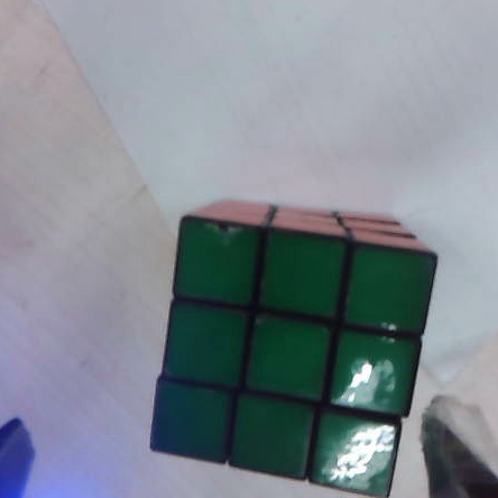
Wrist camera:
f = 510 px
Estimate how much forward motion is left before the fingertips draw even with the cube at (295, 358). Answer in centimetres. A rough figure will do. Around 2 cm forward.
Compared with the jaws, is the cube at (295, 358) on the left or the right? Right, that's it.
